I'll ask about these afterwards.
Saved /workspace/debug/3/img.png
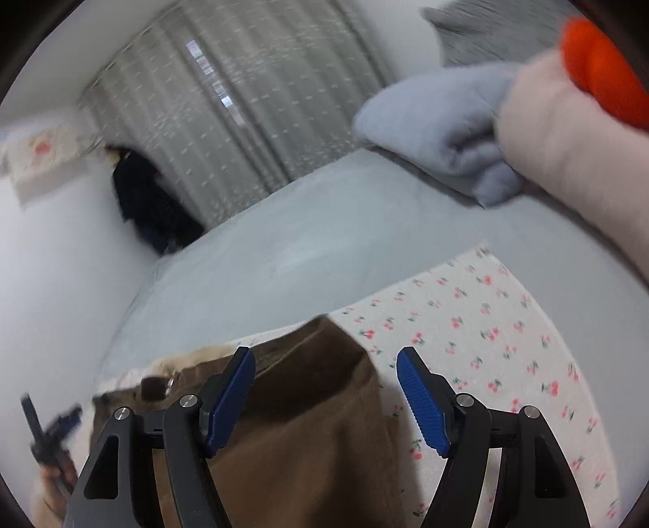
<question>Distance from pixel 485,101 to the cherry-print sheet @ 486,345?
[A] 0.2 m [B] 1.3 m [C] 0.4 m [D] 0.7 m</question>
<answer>C</answer>
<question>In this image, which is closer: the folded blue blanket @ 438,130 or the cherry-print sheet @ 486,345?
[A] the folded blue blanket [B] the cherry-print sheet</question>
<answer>B</answer>
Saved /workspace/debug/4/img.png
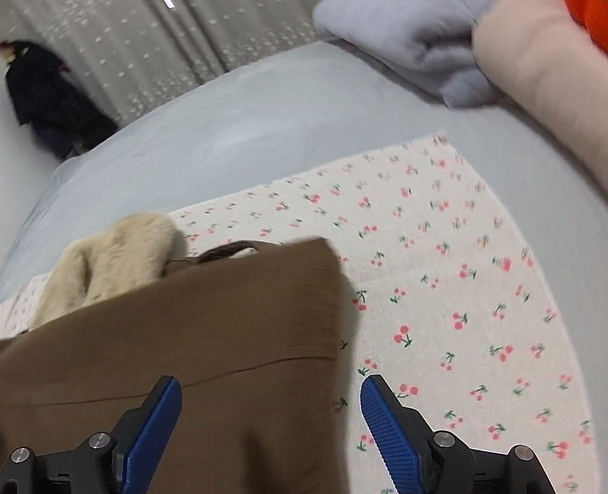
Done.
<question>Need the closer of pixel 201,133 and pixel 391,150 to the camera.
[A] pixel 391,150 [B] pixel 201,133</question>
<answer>A</answer>
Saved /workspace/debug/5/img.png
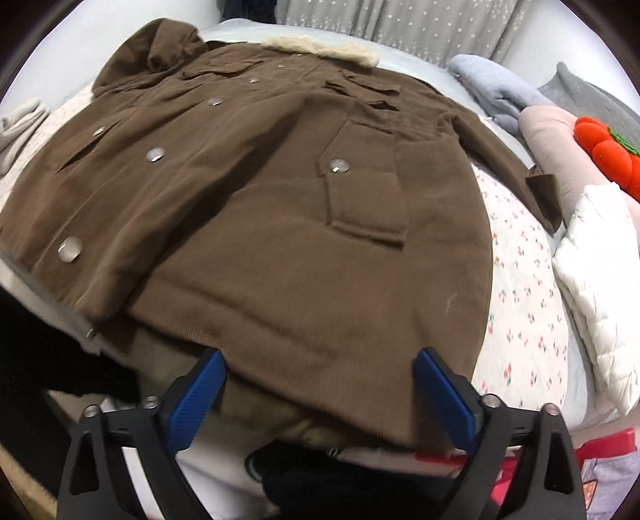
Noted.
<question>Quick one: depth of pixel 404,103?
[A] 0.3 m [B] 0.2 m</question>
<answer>A</answer>
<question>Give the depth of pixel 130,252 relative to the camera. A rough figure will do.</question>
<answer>0.1 m</answer>
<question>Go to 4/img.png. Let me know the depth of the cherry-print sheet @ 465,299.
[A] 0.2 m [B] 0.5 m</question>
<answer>A</answer>
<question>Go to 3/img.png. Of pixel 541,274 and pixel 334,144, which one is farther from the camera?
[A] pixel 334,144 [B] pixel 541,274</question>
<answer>A</answer>
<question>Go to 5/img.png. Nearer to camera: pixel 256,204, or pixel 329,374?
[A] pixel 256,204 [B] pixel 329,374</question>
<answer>B</answer>
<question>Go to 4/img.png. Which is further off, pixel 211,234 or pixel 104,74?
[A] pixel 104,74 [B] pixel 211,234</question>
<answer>A</answer>
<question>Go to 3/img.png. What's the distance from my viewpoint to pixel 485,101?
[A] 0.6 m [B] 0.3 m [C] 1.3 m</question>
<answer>B</answer>
